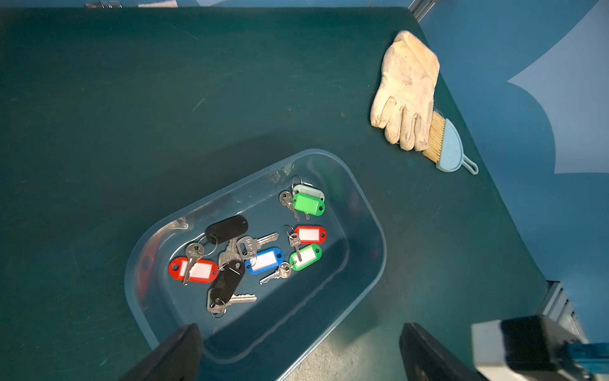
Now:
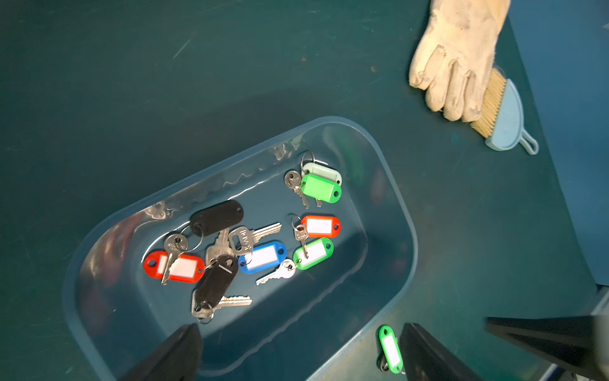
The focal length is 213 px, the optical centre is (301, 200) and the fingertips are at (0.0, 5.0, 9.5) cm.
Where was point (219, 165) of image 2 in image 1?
[227, 188]
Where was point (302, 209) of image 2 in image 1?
[295, 221]
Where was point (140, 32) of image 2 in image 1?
[168, 93]
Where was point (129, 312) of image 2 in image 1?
[160, 305]
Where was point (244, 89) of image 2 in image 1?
[244, 132]
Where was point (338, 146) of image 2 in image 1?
[320, 171]
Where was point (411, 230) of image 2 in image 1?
[381, 234]
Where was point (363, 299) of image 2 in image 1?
[346, 293]
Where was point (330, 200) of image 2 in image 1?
[316, 213]
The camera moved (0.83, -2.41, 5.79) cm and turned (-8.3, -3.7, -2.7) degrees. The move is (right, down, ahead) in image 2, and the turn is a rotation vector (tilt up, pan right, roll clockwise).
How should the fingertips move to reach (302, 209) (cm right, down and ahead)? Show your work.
Match in image 1: (295, 221)
Lens distortion: small
With the camera's turn undone = (295, 221) rotated by (8.3, 3.7, 2.7) degrees = (309, 190)
Shift in y = 190 - 209 = -19 px
Pixels from centre = 190 - 200 = -10 px
Depth = (focal length * move down - pixels from centre * move ahead) / shift = (213 * (-2.41) - (-10) * 5.79) / (-19) = (-513.33 - (-57.9)) / (-19) = -455.43 / (-19) = 24.0 cm
Right of the camera = (x - centre x) * depth / focal length = (302 - 301) * 24.0 / 213 = 0.1 cm
Down from the camera = (y - centre y) * depth / focal length = (209 - 200) * 24.0 / 213 = 1.0 cm
From the fingertips = (right, down, depth) - fingertips = (0.1, 1.0, 24.0) - (0.0, 5.0, 9.5) = (0.1, -4.0, 14.5) cm
If I closed now, would that point be between the fingertips? no
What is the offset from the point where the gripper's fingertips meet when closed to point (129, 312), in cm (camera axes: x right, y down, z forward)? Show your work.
Match in image 1: (160, 305)
Lens distortion: small
With the camera's turn undone = (160, 305) rotated by (8.3, 3.7, 2.7) degrees = (182, 260)
Shift in x = 182 - 129 = 53 px
Pixels from centre = 182 - 301 = -119 px
Depth = (focal length * move right - pixels from centre * move ahead) / shift = (213 * 0.83 - (-119) * 5.79) / 53 = (176.79 - (-689.01)) / 53 = 865.8 / 53 = 16.3 cm
Right of the camera ≈ -13.2 cm
Down from the camera ≈ 8.0 cm
From the fingertips = (right, down, depth) - fingertips = (-13.2, 8.0, 16.3) - (0.0, 5.0, 9.5) = (-13.2, 3.0, 6.8) cm
If I closed now, would that point be between the fingertips? no
